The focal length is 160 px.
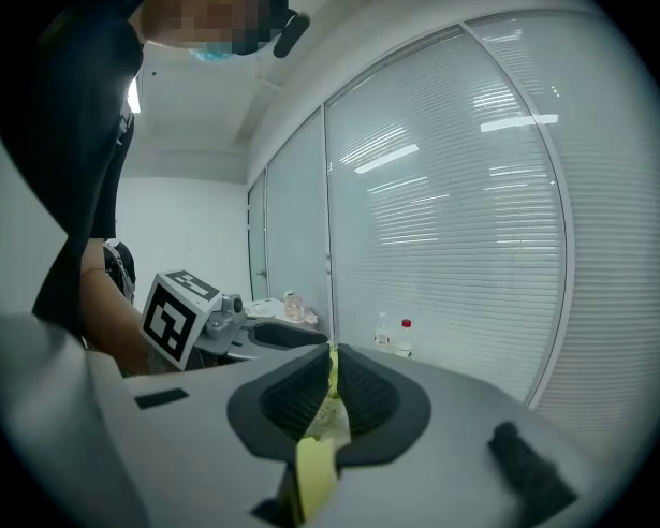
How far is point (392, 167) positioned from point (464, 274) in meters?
0.558

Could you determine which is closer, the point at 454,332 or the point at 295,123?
the point at 454,332

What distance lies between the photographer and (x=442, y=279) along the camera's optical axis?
551 millimetres

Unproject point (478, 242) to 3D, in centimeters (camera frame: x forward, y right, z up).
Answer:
(44.3, 51.6, 7.7)

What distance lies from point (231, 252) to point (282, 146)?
1841mm

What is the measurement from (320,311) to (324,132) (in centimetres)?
130.7

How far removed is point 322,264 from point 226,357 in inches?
38.02

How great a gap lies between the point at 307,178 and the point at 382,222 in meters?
0.761

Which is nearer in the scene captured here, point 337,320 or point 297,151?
point 337,320

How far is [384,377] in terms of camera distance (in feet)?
0.208

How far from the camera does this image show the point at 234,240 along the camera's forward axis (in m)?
2.476

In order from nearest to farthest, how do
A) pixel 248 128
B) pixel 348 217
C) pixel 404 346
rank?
pixel 404 346 < pixel 348 217 < pixel 248 128

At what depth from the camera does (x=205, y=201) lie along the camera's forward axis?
7.045 ft

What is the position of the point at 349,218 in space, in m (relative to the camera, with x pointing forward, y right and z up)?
(0.893, 0.109, 0.259)

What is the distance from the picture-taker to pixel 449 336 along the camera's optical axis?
526mm

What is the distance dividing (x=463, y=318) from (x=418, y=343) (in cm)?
23.4

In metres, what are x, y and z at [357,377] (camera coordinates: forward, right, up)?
(0.078, 0.015, -0.063)

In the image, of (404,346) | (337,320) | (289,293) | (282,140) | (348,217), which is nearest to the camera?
(404,346)

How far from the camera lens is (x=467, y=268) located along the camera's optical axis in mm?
478

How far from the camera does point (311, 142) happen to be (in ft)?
3.645

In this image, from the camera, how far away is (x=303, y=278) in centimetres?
126.8

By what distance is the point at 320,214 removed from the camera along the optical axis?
106.7 centimetres
